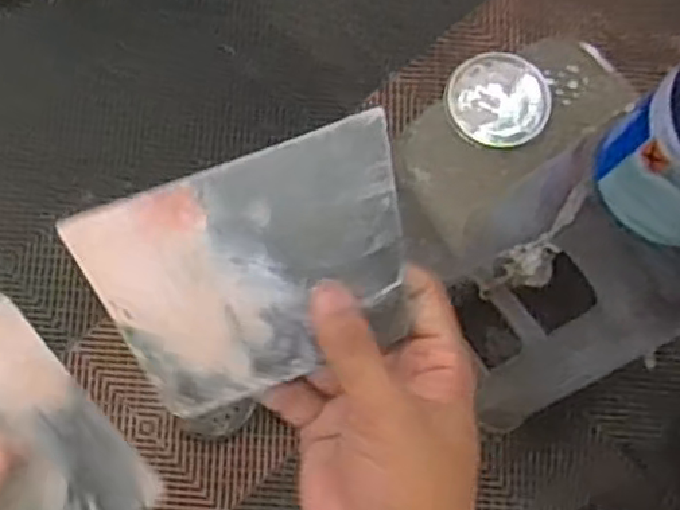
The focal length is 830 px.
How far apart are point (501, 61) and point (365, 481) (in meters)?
1.11

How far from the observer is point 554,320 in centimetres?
119.9

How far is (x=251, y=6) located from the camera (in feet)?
5.46

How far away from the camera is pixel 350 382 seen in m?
0.35

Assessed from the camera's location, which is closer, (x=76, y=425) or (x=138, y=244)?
(x=138, y=244)

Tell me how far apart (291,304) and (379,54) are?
1.41 meters

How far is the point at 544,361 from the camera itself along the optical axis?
1.26 m

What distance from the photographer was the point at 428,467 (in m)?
0.34

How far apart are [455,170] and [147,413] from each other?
2.123 feet

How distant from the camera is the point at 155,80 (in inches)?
65.59

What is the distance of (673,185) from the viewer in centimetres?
90.8

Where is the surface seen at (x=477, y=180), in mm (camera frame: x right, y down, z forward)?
(196, -106, 1343)

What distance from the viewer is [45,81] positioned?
163.0cm

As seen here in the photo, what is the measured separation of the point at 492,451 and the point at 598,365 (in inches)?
15.72

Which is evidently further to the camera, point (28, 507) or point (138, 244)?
point (28, 507)

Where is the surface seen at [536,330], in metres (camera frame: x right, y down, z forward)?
(0.267, 0.111, 1.244)

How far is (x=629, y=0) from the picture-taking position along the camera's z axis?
5.933 ft

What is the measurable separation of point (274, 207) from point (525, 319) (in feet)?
3.06

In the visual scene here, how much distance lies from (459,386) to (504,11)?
1.54m

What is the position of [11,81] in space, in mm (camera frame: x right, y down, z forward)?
(-660, -352, 1612)
